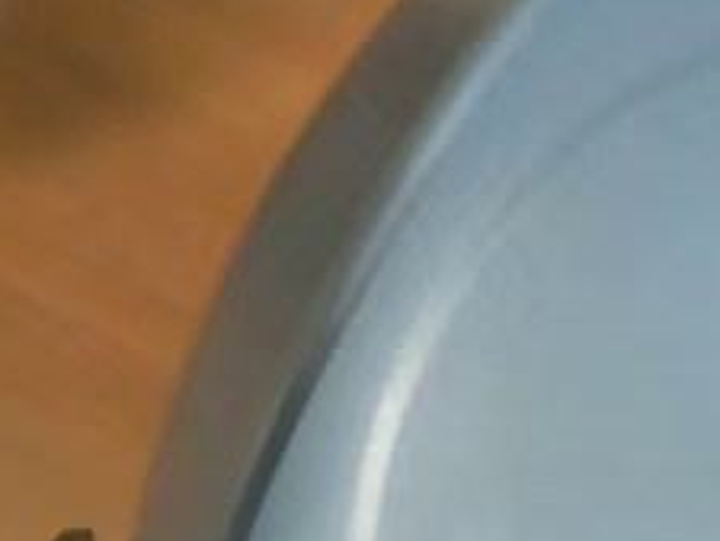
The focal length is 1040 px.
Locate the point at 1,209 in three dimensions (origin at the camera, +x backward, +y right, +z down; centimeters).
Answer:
(-33.4, -12.0, -2.0)

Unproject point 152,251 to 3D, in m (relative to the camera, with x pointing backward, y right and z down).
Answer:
(-0.357, -0.072, -0.006)

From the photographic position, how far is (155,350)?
1.151 feet

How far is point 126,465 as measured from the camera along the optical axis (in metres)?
0.339

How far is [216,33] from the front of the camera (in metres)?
0.384

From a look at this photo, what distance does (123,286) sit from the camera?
35.0 centimetres

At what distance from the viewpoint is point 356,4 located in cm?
41.4

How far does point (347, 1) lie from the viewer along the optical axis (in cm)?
41.3

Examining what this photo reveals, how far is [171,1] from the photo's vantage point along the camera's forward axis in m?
0.377

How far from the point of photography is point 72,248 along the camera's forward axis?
0.344 meters

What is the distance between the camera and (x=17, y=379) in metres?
0.327

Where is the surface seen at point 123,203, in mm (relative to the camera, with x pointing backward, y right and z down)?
(-355, -82, -23)
